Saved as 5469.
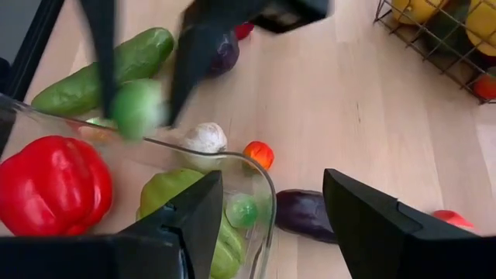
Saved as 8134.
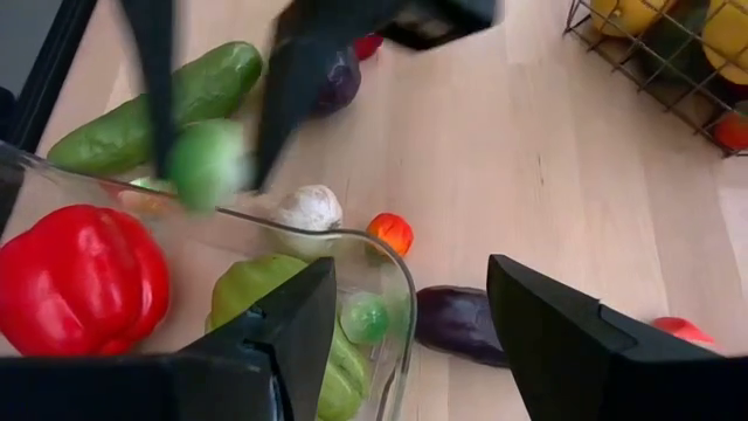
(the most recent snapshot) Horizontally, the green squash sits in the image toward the left.
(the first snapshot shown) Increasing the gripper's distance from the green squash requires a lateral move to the right.
